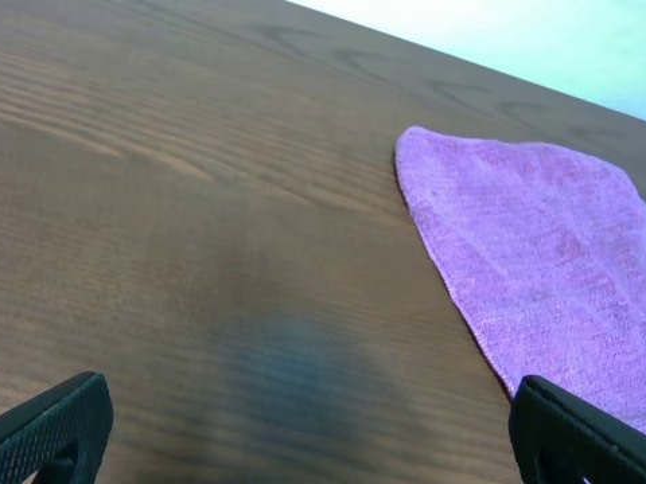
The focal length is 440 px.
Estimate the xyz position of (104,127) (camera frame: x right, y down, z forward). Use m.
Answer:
(-0.155, -0.082, 0.303)

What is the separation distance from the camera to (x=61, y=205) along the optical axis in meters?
0.252

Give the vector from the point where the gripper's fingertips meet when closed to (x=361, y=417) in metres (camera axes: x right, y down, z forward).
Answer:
(0.024, 0.058, 0.134)

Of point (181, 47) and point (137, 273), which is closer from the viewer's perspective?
point (137, 273)

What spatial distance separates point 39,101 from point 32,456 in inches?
12.10

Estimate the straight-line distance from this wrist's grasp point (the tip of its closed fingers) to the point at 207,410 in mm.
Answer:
131

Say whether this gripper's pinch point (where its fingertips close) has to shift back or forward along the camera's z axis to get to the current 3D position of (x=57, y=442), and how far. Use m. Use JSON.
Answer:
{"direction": "back", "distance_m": 0.020}

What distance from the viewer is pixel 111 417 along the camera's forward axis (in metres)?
0.097

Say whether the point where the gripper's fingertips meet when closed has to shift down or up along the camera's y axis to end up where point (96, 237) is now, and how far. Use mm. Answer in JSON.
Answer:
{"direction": "up", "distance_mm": 37}

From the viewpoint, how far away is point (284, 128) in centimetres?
36.7

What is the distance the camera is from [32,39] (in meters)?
0.340

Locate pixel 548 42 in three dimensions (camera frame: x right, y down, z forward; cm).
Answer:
(30.5, -27.1, 59.9)

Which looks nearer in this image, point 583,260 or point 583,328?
point 583,328

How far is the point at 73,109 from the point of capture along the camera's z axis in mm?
305

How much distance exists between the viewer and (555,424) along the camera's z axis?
0.080 metres

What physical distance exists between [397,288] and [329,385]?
0.291 ft

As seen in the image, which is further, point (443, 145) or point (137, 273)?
point (443, 145)

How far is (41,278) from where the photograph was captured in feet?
0.722

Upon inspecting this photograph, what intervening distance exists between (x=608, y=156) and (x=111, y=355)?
0.581 metres

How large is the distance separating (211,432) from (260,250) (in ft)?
0.374

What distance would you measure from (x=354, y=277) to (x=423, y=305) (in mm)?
49

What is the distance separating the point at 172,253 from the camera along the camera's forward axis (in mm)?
256

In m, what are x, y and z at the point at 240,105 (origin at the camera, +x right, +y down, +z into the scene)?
(-0.071, -0.116, 0.369)

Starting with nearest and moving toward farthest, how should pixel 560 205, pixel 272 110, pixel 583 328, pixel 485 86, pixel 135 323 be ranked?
1. pixel 135 323
2. pixel 583 328
3. pixel 272 110
4. pixel 560 205
5. pixel 485 86

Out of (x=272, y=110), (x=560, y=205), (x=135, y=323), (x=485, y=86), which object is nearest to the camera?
(x=135, y=323)

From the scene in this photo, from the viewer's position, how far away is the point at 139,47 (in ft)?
1.239

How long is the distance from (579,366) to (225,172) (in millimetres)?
276
